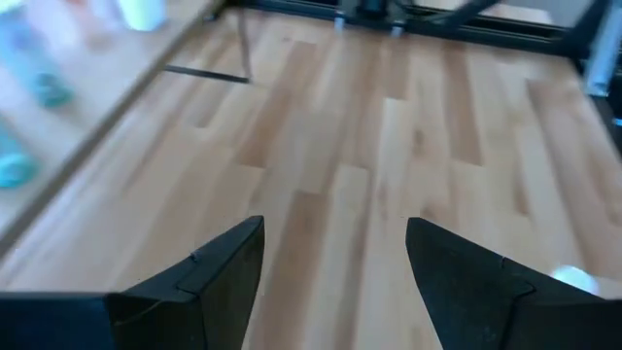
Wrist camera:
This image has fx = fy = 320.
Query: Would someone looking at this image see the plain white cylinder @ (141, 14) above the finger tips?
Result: Yes.
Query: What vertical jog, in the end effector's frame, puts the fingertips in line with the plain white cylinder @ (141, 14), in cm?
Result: It's 9.6 cm up in the gripper's frame.
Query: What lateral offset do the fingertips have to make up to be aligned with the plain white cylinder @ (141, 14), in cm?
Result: It's 15.8 cm to the left.
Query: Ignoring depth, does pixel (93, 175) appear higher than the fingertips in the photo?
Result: Yes.
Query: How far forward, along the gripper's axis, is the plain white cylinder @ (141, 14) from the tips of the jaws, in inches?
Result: Something like 7.9 in.
